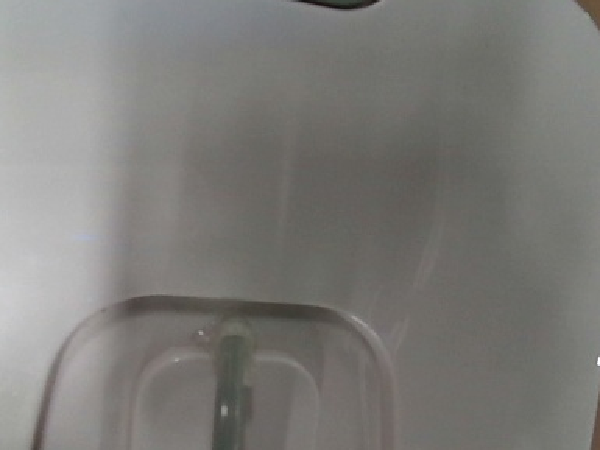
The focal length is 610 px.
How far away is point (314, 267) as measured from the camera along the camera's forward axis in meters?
0.211

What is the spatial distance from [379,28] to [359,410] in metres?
0.135

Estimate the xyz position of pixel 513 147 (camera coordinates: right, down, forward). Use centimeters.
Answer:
(8.0, -2.9, 23.6)

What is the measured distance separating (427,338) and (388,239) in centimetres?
4.1

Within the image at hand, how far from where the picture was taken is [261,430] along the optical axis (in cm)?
20.7

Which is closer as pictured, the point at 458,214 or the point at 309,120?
the point at 309,120

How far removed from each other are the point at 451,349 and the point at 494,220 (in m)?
0.052

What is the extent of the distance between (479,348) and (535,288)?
0.034 meters

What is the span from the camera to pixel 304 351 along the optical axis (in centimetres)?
21.2

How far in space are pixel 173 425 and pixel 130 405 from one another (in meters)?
0.016

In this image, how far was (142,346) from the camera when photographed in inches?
7.54

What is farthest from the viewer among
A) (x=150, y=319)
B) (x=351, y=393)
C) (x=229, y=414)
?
(x=351, y=393)

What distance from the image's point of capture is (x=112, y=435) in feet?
0.614

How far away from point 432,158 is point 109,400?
0.141 meters

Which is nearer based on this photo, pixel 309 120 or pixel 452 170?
pixel 309 120

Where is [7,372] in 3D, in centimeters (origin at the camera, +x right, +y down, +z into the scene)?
(-9.1, 4.6, 17.8)

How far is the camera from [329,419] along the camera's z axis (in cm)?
21.6

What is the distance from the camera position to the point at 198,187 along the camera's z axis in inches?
7.75

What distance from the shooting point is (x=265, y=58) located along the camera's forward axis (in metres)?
0.202

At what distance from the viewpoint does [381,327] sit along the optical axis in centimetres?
22.1

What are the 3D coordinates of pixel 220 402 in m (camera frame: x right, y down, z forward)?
(-0.023, 0.051, 0.170)

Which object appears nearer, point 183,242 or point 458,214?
point 183,242

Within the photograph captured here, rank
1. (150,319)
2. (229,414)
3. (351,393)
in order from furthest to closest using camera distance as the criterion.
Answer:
(351,393), (150,319), (229,414)
